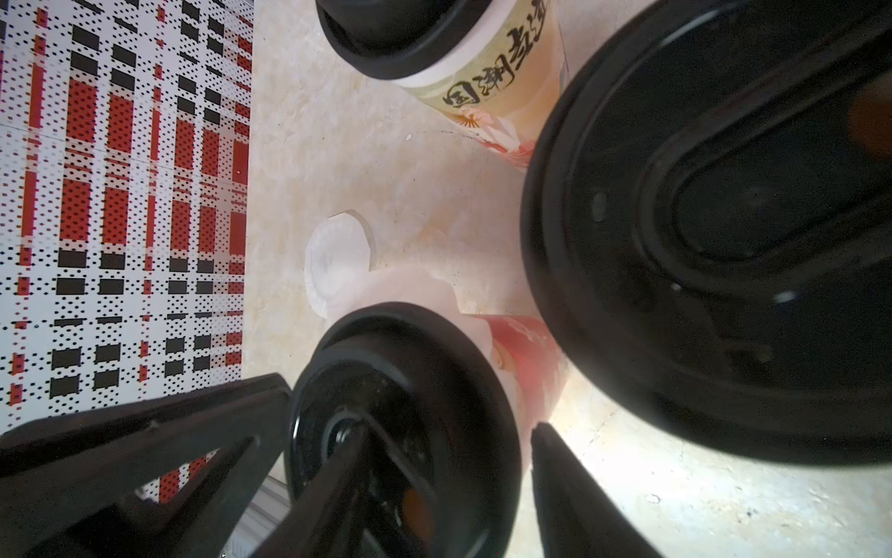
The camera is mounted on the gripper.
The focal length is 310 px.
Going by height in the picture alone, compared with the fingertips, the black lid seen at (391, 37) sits higher.
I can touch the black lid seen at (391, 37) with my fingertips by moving 0.021 m to the left, 0.108 m up and 0.066 m forward.
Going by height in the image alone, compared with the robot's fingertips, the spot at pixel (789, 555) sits lower.
